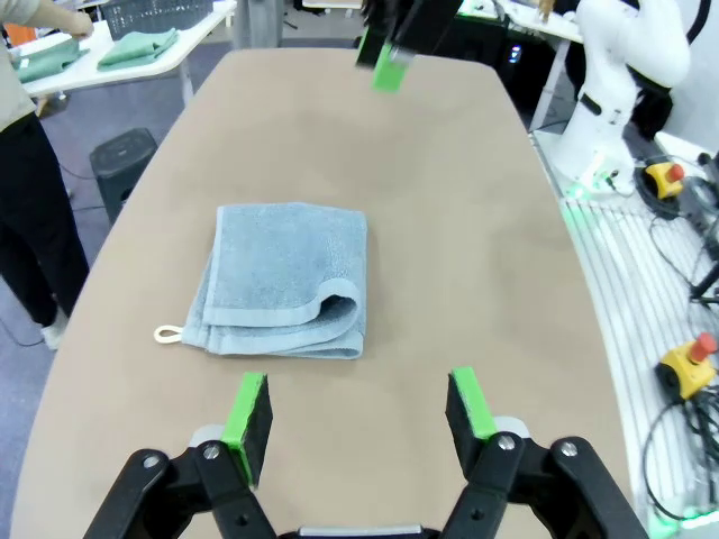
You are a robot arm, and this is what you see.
larger camera distance point (x=643, y=52) or point (x=489, y=387) = point (x=643, y=52)
estimated depth of point (x=289, y=154) (mm) = 555
point (x=637, y=53) range from camera (mm) = 520
